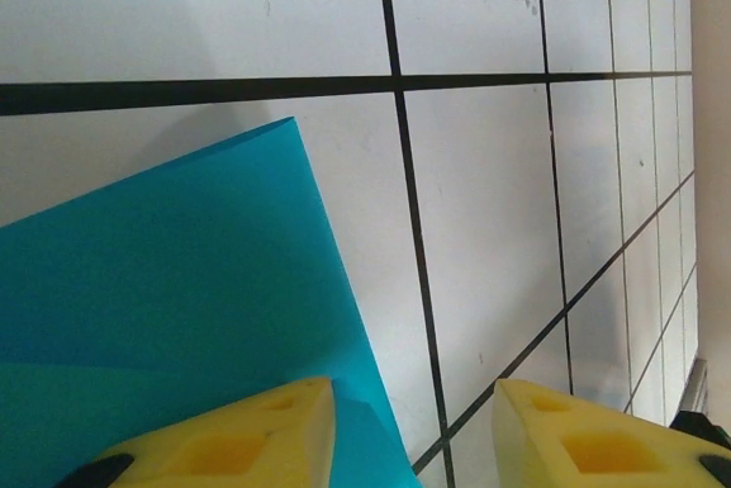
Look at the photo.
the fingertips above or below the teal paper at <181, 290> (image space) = below
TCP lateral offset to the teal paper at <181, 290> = 3.6 centimeters to the left
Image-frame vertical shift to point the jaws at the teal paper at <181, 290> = up
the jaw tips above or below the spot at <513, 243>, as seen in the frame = below
